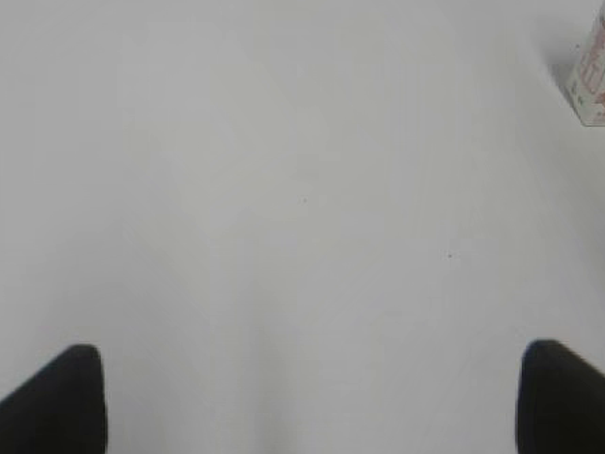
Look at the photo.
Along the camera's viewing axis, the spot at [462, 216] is forty-seven centimetres out.
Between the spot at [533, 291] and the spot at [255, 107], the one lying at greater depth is the spot at [255, 107].
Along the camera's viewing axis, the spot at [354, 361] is thirty-nine centimetres out.
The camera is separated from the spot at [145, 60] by fifty-seven centimetres.
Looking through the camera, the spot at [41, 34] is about fifty-eight centimetres away.
